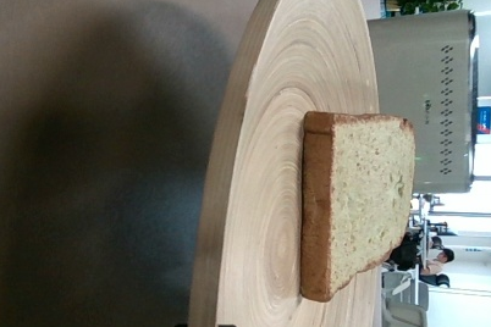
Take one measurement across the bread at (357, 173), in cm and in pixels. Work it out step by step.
Physical size ≈ 9.4 cm
Edge pixels: (353, 276), (360, 115)
Apparent size = √((360 - 353)² + (276 - 115)²) = 161 px
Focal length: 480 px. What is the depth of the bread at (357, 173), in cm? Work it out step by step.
Distance from the camera = focal length × physical size / apparent size = 480 × 9.4 / 161 = 28.0 cm
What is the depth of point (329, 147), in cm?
25.2
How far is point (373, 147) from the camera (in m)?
0.29
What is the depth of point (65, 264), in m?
0.17
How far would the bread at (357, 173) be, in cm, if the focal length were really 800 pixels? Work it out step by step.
Distance from the camera = focal length × physical size / apparent size = 800 × 9.4 / 161 = 46.7 cm
